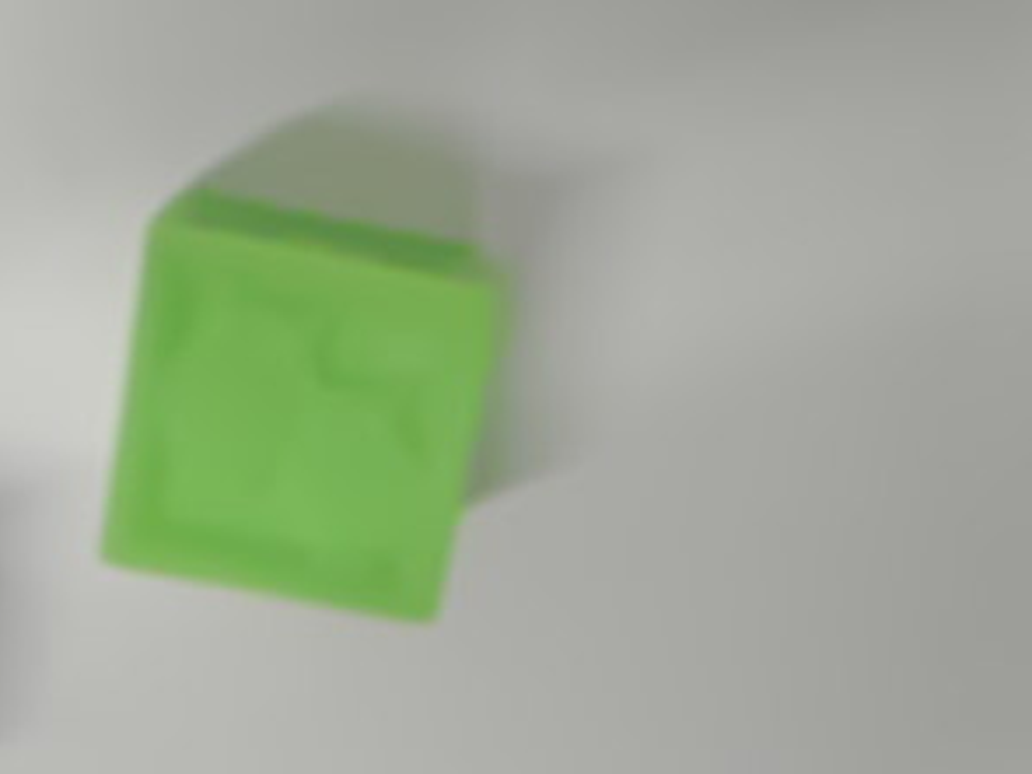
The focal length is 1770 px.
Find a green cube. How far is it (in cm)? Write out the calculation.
Location: (313, 355)
Edge pixels: (131, 370), (478, 437)
Size in the image = √((478 − 131)² + (437 − 370)²) = 353 px
Actual size ≈ 5.4 cm
Depth = focal length × actual size / size in the image = 1770 × 5.4 / 353 = 27.1 cm
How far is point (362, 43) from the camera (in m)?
0.303
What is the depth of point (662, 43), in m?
0.303
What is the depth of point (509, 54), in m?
0.304
